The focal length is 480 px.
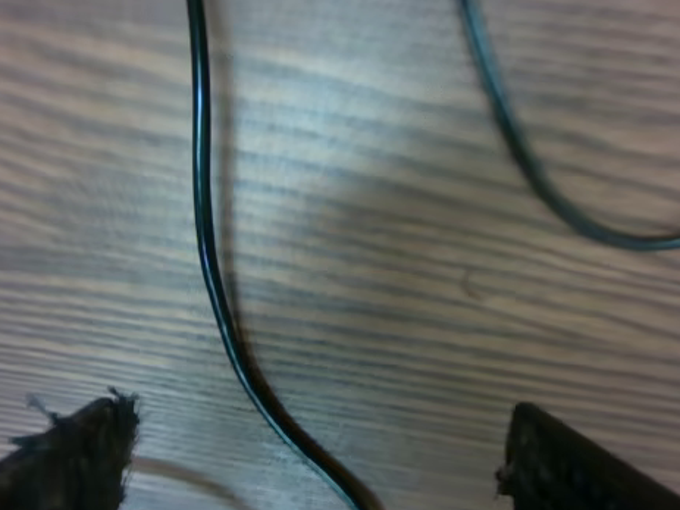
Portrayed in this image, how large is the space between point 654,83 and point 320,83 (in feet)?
0.329

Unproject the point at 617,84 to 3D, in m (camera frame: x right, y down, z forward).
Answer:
(0.083, -0.051, 0.145)

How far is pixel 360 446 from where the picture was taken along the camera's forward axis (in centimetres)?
16.4

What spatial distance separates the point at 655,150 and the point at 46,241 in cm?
19.6

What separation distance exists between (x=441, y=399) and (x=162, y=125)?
0.416ft

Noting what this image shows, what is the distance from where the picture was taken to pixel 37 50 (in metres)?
0.144

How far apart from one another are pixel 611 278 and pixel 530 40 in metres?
0.078

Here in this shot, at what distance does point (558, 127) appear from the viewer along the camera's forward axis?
147 mm

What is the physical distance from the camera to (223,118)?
147 millimetres

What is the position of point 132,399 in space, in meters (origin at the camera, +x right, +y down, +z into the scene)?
(-0.071, 0.050, 0.162)

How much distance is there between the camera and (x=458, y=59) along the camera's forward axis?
0.472 feet

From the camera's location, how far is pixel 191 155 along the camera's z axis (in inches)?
5.85

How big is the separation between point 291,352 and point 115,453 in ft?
0.254

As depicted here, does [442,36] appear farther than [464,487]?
No

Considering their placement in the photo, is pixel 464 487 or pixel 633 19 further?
pixel 464 487

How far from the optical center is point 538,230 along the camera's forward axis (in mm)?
152

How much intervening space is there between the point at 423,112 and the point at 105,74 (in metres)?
0.100

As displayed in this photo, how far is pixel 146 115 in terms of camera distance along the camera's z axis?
0.147 m

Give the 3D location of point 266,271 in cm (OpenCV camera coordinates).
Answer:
(-2.4, 0.5, 15.4)

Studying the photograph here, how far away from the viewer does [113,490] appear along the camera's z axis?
0.278 ft
